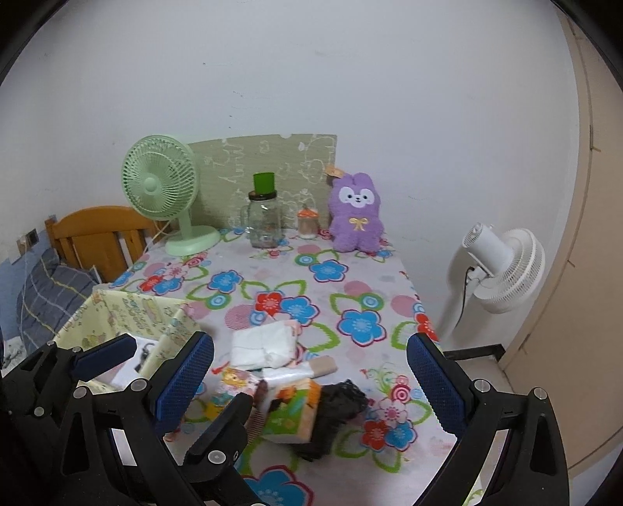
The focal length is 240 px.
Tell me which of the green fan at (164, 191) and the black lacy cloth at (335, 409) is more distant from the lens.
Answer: the green fan
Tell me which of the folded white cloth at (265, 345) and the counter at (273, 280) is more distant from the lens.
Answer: the counter
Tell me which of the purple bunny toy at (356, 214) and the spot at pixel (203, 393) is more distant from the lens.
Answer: the purple bunny toy at (356, 214)
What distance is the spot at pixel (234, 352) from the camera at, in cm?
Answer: 29.4 cm
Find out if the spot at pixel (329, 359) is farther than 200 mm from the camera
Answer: yes
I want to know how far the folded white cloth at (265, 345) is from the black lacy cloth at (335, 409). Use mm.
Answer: 122 mm
